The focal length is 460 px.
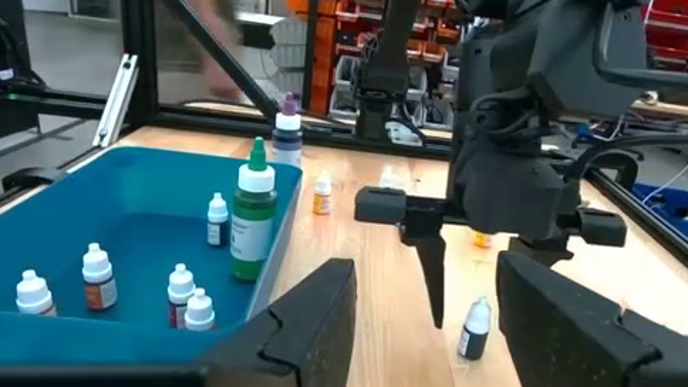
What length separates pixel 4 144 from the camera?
2.898 metres

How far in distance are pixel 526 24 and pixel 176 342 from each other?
24.3 centimetres

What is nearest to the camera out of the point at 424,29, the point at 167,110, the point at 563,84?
the point at 563,84

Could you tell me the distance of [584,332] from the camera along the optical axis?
6.6cm

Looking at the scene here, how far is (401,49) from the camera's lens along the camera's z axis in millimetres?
649

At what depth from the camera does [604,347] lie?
61 mm

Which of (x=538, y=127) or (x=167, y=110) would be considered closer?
(x=538, y=127)

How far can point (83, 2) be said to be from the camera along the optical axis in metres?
4.942

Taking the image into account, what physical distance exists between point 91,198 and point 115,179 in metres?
0.039

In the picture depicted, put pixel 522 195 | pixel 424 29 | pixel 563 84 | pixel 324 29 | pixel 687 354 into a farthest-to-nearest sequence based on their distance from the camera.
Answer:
pixel 324 29, pixel 424 29, pixel 522 195, pixel 563 84, pixel 687 354

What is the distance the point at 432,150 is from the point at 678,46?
12.347 feet

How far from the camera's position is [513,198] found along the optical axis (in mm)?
244

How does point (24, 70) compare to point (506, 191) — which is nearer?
point (506, 191)

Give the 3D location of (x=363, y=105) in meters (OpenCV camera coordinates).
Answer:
(0.032, -0.138, 0.726)

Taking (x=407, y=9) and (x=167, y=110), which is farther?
(x=167, y=110)

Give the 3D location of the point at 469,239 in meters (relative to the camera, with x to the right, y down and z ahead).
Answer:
(0.138, 0.051, 0.496)

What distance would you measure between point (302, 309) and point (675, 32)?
14.226 ft

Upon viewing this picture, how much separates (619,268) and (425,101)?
2.001 meters

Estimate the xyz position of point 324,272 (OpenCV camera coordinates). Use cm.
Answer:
(-0.4, 1.6, 9.2)

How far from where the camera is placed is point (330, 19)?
2.478 meters

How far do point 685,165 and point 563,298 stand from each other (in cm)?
424.5

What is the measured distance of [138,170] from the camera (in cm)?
46.6

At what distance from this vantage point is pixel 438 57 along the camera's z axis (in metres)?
2.241
